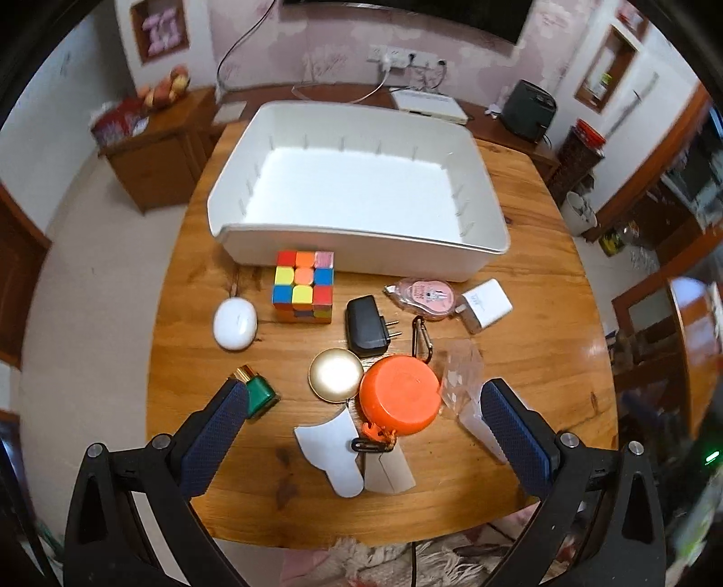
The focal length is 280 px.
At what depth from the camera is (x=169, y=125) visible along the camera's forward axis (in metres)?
0.682

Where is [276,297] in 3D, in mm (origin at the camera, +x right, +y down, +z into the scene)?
(-77, -4, 243)

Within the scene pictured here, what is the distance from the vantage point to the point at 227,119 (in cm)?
86.3

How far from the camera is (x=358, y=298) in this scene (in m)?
0.293

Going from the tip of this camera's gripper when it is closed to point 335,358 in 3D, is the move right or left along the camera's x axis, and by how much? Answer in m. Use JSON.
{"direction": "left", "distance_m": 0.027}

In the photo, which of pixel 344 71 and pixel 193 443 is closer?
pixel 193 443

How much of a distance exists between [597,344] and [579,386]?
0.301ft

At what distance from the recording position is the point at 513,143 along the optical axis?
102.2cm

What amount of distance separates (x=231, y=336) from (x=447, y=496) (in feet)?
0.923

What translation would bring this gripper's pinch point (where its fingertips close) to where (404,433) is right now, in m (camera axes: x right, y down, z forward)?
(0.037, 0.082, 0.095)

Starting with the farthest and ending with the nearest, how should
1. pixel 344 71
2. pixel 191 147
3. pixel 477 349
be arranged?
pixel 344 71
pixel 191 147
pixel 477 349

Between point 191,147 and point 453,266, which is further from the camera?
point 191,147

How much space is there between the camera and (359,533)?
0.689ft

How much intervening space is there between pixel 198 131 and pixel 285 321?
1064mm

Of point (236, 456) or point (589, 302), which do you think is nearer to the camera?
point (236, 456)

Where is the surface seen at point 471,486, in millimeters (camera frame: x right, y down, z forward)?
(120, 203, 239)

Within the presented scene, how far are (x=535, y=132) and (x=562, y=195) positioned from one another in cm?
47.9

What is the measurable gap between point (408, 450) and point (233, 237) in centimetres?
27.3

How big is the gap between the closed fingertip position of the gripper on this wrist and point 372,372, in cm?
12.0

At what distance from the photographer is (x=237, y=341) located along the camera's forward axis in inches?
9.96

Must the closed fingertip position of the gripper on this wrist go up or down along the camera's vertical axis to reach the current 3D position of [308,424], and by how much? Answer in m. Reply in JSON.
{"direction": "down", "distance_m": 0.085}

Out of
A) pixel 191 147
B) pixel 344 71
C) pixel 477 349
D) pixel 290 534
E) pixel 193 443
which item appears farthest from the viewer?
pixel 344 71

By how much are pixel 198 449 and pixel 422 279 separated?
0.288 m

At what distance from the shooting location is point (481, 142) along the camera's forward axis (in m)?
0.480

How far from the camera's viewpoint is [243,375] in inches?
9.70

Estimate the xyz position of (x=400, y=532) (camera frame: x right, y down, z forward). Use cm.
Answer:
(3.9, 24.0, 21.4)

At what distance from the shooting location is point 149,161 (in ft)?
2.508
